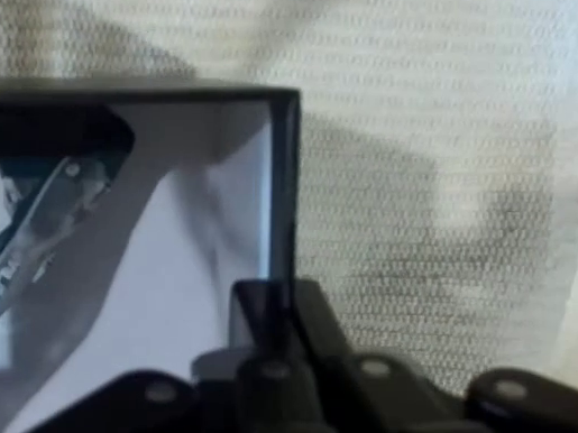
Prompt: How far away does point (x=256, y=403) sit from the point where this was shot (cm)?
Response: Around 11.9 cm.

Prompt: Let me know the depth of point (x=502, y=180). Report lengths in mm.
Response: About 289 mm from the camera.

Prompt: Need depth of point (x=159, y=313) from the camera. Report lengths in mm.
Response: I'd estimate 270 mm.

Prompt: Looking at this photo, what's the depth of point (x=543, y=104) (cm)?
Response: Estimated at 28.7 cm.

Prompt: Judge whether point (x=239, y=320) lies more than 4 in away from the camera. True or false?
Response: True

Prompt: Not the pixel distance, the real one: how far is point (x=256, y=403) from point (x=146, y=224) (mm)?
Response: The distance is about 152 mm.

